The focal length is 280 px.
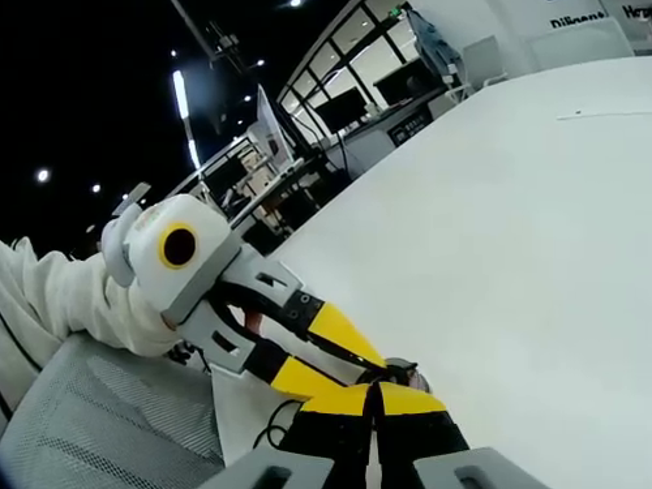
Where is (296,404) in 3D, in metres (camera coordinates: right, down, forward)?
(-0.025, 0.120, 0.183)

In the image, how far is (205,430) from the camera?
0.724 feet

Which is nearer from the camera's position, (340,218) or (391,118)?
(340,218)

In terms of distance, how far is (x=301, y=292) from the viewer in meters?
0.167

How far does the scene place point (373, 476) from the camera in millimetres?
102

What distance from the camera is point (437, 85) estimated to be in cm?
198.9

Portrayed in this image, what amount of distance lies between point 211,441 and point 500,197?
0.378 m

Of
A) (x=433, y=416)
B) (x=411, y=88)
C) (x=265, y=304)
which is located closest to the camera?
(x=433, y=416)

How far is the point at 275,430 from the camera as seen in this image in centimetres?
17.1

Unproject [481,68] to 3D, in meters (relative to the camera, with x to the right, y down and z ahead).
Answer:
(1.149, -1.400, 1.572)

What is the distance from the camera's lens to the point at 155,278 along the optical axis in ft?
0.471

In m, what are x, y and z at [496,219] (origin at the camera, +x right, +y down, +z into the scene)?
(0.146, -0.023, 0.206)

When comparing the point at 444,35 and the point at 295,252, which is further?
the point at 444,35

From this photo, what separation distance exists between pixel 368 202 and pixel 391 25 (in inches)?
137.44

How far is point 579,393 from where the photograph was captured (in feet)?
0.220

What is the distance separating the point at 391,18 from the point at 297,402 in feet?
12.564

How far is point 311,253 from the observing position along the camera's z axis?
43.5cm

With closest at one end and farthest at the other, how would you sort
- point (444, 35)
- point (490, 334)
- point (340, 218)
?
point (490, 334), point (340, 218), point (444, 35)

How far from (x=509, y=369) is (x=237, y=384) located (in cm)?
25.4

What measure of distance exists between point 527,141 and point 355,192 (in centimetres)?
36.0

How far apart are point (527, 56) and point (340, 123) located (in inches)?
68.29

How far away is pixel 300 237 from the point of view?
553 millimetres

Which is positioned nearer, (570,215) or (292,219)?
(570,215)
